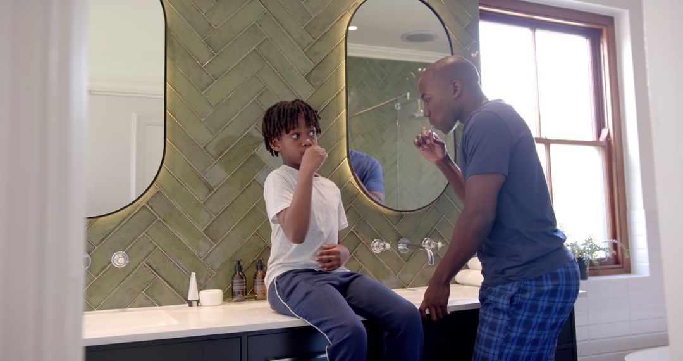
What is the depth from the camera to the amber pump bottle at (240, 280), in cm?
214.1
